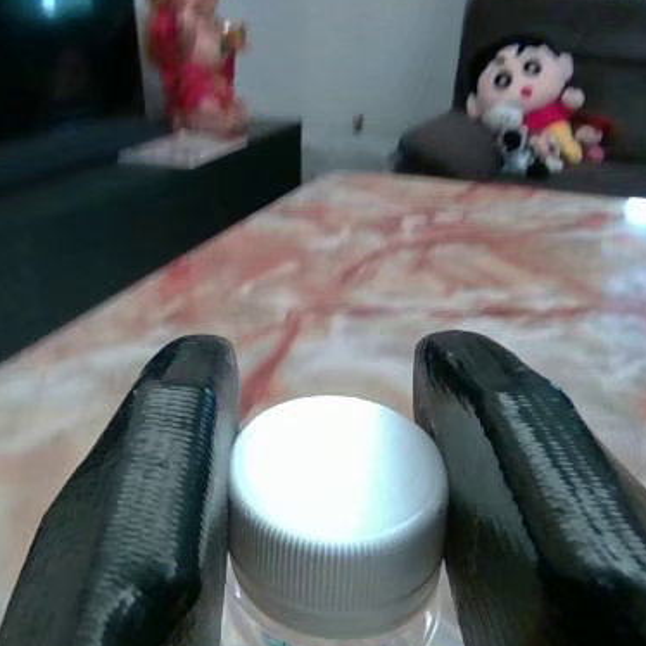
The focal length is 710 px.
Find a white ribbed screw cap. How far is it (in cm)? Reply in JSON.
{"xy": [335, 527], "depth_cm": 7.6}
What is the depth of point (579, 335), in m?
0.429
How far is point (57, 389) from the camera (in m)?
0.389
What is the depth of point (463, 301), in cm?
48.2
